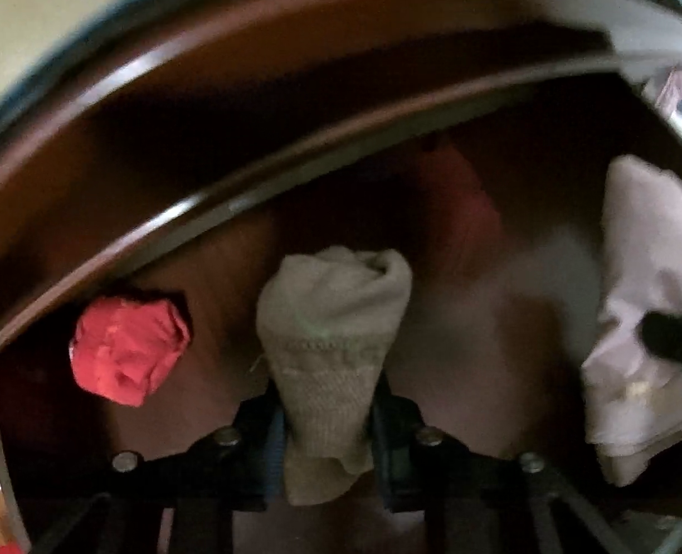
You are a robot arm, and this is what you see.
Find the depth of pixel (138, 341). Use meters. 0.145 meters.
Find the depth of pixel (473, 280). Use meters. 0.168 meters.
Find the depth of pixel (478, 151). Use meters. 0.203 meters.
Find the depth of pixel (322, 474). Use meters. 0.100 meters.
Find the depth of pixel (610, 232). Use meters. 0.100 meters.
